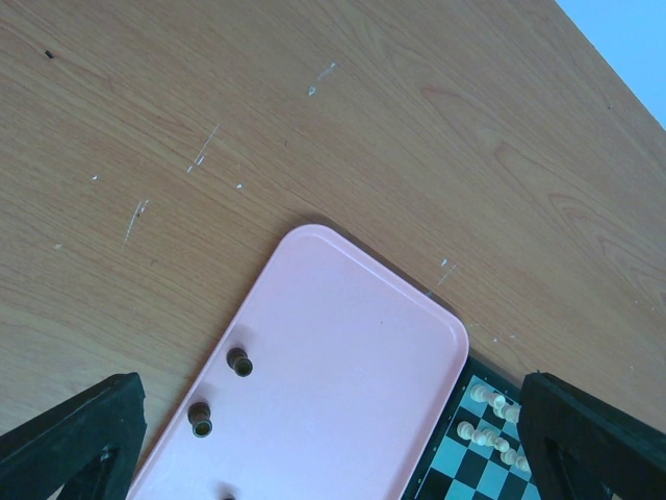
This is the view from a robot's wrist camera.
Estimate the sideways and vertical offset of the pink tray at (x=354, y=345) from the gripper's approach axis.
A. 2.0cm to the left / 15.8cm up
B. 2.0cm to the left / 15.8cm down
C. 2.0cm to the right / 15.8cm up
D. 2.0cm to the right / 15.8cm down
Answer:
D
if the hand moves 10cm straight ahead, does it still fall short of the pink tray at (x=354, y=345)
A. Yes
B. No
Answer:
A
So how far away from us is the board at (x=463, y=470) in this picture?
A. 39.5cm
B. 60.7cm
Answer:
A
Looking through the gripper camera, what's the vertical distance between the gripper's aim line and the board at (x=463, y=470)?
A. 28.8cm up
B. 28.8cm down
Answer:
B
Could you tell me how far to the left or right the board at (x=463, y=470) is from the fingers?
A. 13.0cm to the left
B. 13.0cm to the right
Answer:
B
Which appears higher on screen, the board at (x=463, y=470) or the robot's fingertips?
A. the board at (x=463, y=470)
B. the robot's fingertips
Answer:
B
